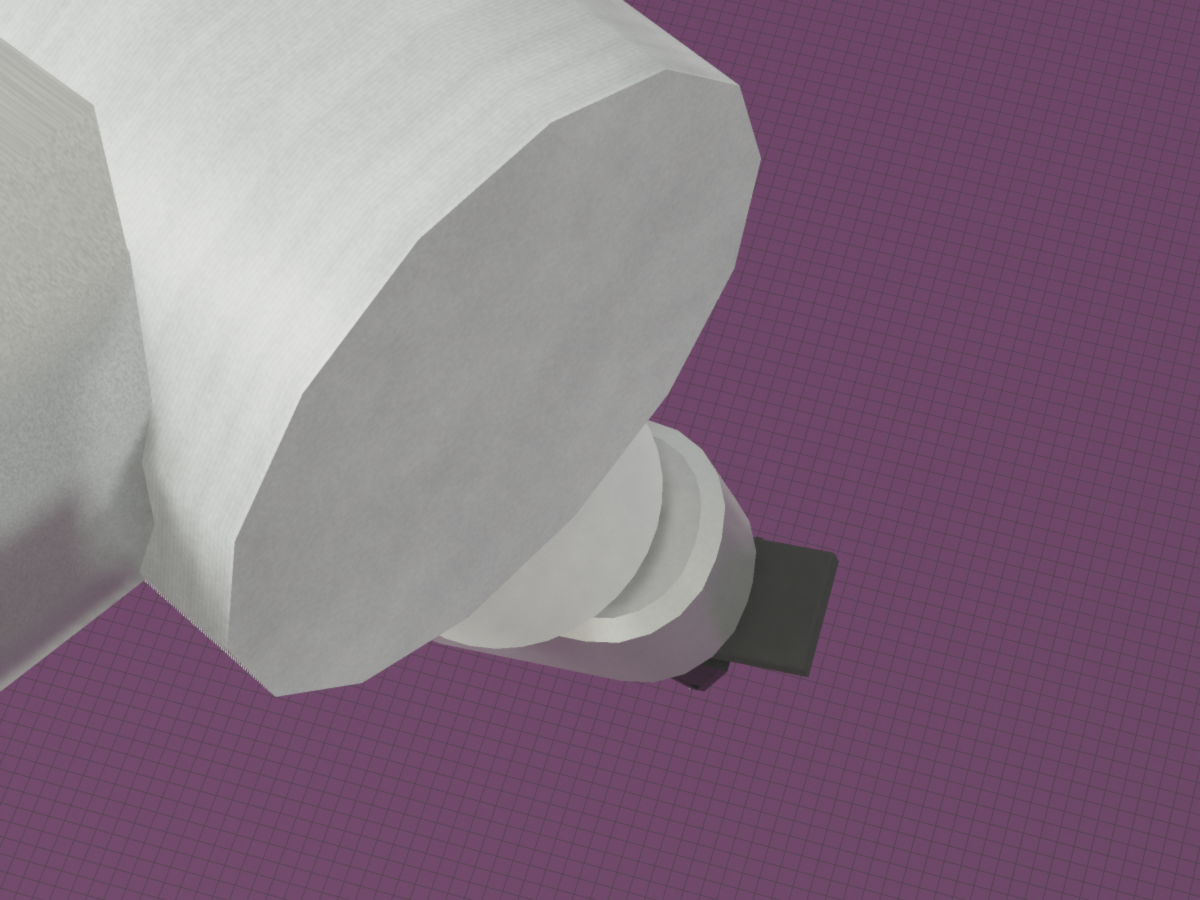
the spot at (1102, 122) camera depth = 74.5 inches.
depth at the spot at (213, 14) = 15.0 inches.
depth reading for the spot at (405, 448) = 15.7 inches.
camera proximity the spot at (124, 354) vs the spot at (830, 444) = The spot at (124, 354).
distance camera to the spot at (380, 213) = 14.5 inches.
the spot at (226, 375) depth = 14.7 inches.
